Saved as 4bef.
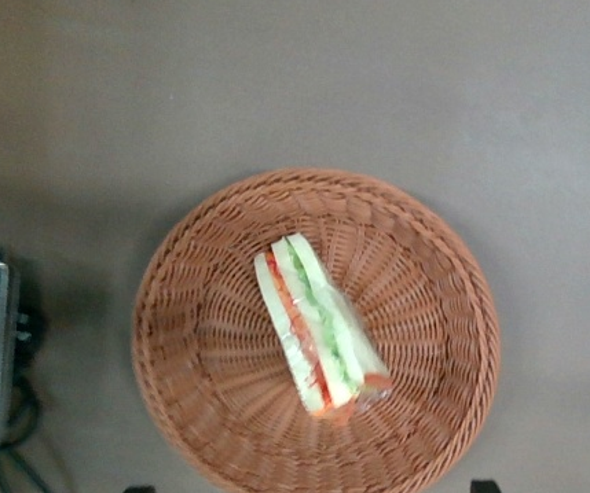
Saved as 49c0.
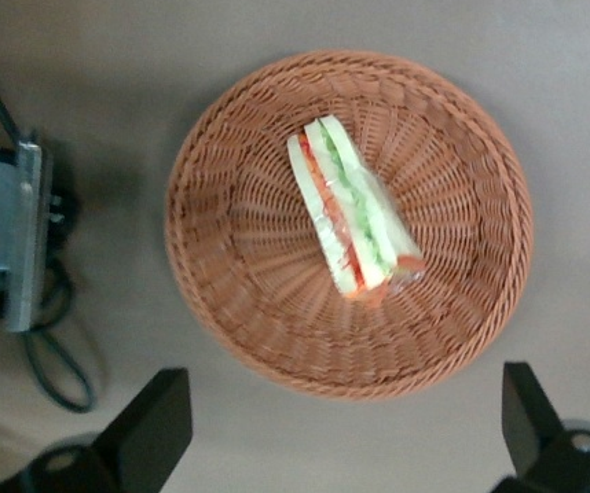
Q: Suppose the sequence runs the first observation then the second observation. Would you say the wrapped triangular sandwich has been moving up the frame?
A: yes
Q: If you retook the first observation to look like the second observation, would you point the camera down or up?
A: down
